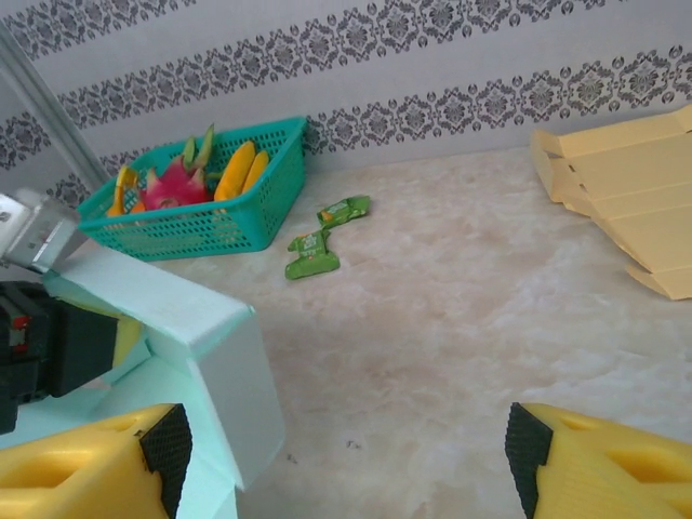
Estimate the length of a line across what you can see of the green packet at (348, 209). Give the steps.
Physical size ≈ 7.8 cm
Edges: (319, 221), (370, 201)
Apparent size = √((370 - 319)² + (221 - 201)²) = 55 px
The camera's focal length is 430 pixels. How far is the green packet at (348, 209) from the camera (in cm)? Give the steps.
Depth = focal length × physical size / apparent size = 430 × 7.8 / 55 = 61.0 cm
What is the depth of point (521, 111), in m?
0.604
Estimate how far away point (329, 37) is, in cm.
61.1
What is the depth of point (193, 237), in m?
0.608
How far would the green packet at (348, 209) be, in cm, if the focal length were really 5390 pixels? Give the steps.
Depth = focal length × physical size / apparent size = 5390 × 7.8 / 55 = 764.4 cm
